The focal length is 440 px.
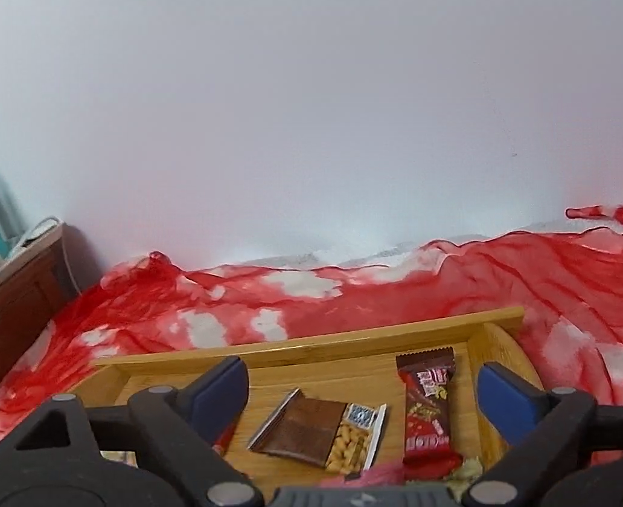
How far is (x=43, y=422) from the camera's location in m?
0.075

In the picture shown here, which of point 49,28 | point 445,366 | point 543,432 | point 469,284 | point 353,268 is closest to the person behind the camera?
point 543,432

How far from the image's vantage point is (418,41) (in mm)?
451

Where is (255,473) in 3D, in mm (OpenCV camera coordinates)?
(-37, 133, 251)

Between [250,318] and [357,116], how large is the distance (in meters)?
0.258

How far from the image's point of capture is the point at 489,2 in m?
0.406

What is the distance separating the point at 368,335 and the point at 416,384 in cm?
6.6

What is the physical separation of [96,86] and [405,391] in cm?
59.2

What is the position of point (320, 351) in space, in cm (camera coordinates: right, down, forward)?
(0.6, 7.2, 32.9)

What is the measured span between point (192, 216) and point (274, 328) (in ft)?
0.926

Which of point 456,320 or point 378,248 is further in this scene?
point 378,248

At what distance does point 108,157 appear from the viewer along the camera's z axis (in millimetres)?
630

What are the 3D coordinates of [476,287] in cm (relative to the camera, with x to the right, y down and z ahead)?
(14.6, 3.0, 38.2)

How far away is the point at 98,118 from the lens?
0.603 m

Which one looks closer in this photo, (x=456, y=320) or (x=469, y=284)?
(x=456, y=320)

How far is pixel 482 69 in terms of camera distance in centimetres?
44.4

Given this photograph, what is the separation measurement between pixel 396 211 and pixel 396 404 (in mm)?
321

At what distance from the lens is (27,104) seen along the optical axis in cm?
62.6

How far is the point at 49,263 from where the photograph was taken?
0.641m

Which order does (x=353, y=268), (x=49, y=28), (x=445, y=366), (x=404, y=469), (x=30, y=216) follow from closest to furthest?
1. (x=404, y=469)
2. (x=445, y=366)
3. (x=353, y=268)
4. (x=49, y=28)
5. (x=30, y=216)

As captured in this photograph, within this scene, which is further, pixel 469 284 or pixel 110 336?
pixel 110 336

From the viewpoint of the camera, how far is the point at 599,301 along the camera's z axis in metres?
0.303

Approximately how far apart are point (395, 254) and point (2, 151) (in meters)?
0.728
